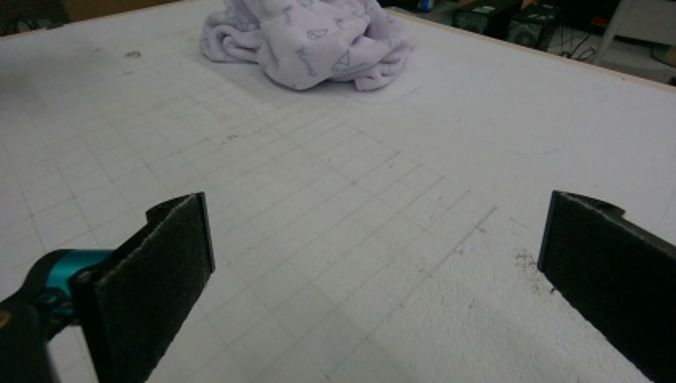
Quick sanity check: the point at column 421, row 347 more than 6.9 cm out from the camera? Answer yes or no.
Yes.
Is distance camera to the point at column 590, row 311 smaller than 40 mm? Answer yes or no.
No.
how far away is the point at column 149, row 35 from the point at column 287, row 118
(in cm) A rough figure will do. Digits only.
30
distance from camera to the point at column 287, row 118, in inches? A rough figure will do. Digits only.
11
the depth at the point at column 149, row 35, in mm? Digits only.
455
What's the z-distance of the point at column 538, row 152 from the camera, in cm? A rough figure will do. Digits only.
26
